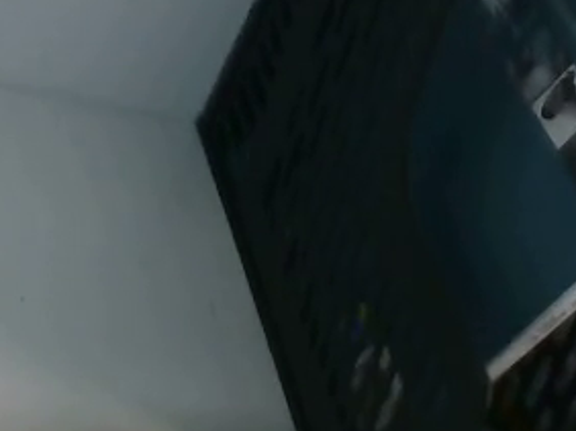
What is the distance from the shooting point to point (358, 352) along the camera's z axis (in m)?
0.458

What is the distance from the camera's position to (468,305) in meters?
0.456

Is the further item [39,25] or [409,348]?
[39,25]

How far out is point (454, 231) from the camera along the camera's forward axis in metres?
0.472

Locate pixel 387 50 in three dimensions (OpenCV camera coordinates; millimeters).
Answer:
(38, -62, 477)

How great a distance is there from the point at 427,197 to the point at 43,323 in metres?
0.158

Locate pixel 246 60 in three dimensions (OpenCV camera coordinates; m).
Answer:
(-0.019, -0.071, 0.574)

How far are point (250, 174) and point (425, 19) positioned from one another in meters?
0.134

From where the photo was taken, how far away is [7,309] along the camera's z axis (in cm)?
46.6

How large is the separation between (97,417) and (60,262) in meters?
0.081

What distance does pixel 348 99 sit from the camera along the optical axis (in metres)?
0.498

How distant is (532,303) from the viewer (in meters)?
0.429

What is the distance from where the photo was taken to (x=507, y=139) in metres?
0.457

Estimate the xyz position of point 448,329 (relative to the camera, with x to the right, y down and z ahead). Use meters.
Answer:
(0.054, 0.038, 0.411)

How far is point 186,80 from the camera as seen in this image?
22.94 inches

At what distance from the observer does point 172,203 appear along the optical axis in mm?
565

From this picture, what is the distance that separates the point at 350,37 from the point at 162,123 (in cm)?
13.6

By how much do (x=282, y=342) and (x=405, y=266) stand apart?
90mm

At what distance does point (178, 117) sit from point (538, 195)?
21.9 centimetres

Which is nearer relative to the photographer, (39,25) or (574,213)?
(574,213)
